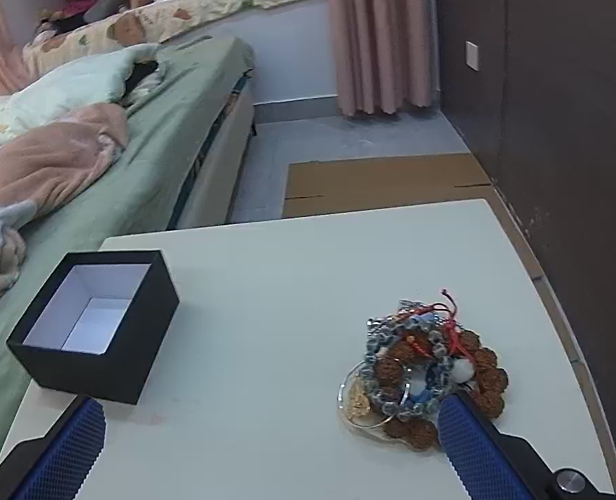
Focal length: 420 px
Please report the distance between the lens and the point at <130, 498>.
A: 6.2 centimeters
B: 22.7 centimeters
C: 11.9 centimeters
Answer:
B
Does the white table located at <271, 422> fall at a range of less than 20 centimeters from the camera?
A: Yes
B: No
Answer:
B
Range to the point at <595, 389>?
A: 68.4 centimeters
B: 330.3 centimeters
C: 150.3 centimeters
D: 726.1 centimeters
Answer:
A
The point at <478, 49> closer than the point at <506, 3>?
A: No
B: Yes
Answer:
A
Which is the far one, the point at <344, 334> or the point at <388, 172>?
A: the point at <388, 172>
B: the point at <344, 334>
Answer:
A
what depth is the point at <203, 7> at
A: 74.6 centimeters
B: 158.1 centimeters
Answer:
B
